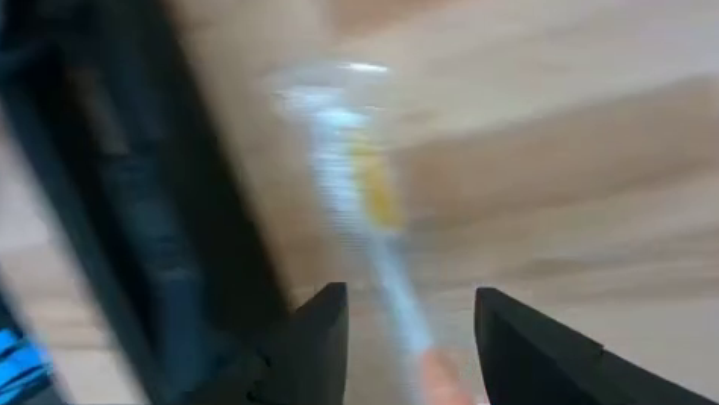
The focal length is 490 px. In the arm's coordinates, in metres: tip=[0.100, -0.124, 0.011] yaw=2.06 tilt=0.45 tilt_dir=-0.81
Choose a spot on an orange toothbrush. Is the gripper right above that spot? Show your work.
Orange toothbrush: pixel (386, 270)
Spot straight below the gripper: (438, 264)
Error right in the picture ≈ -0.015 m
Error up in the picture ≈ -0.007 m
Picture right, in the arm's axes = (cos(yaw), sin(yaw)) = (cos(2.06), sin(2.06)) = (-0.470, 0.883)
Picture up, in the arm's axes = (-sin(yaw), cos(yaw)) = (-0.883, -0.470)
Move = error right × picture right + error up × picture up = -0.015 × (-0.470, 0.883) + (-0.007) × (-0.883, -0.470) = (0.013, -0.010) m
New position = tip + move = (0.100, -0.124) + (0.013, -0.010) = (0.113, -0.134) m
Distance to move = √(0.013² + (-0.010)²) = 0.016 m
Lined up (within 0.02 m)? 0.016 < 0.02, so yes
